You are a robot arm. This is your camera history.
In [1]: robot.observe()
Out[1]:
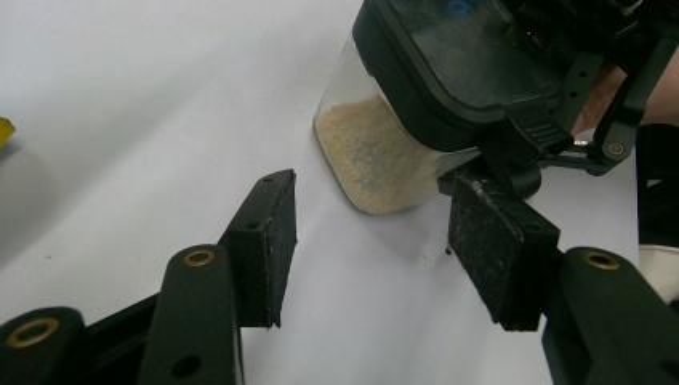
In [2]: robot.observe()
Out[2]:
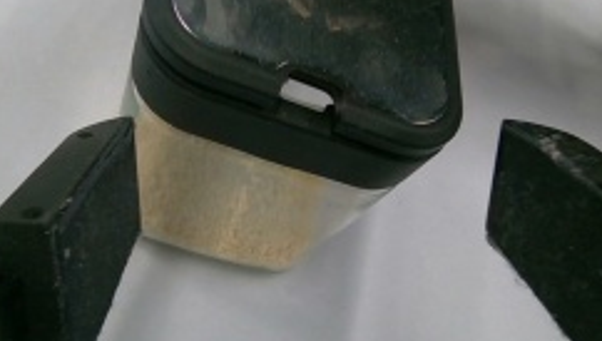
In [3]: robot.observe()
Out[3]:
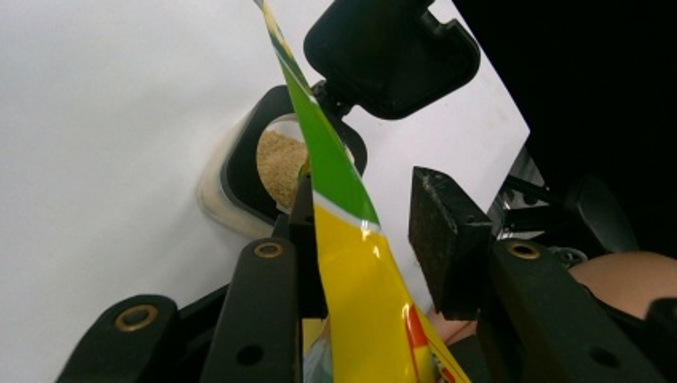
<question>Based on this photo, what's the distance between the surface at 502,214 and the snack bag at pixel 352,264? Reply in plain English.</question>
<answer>Approximately 1550mm.</answer>
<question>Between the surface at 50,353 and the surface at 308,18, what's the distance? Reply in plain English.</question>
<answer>Estimated: 300mm.</answer>
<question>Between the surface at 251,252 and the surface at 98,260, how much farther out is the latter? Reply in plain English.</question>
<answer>129mm, approximately.</answer>
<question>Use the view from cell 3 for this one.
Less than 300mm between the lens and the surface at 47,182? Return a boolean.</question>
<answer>true</answer>
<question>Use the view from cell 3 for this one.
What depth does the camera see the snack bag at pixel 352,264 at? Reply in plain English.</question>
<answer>Estimated at 80mm.</answer>
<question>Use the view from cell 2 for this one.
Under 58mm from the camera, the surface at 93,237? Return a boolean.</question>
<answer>false</answer>
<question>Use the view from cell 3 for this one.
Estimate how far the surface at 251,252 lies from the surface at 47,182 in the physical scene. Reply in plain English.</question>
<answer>Straight line: 191mm.</answer>
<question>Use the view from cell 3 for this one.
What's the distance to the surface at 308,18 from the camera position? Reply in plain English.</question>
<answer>Roughly 307mm from the viewpoint.</answer>
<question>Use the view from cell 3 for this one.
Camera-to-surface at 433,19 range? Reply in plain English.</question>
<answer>Estimated at 154mm.</answer>
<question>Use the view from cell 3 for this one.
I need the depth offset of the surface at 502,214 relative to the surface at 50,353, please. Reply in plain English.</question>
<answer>Around 1281mm deeper.</answer>
